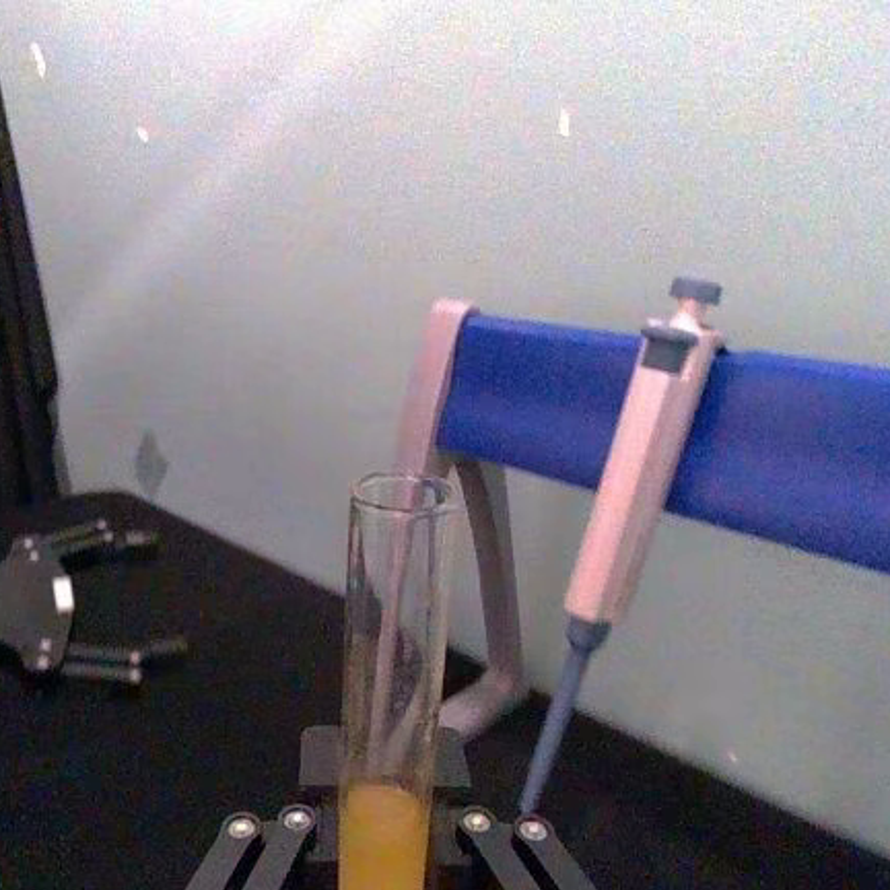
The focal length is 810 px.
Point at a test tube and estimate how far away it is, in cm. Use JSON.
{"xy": [392, 730], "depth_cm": 12.9}
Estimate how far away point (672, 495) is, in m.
0.325
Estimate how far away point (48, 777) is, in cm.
48.0
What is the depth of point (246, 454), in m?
0.758
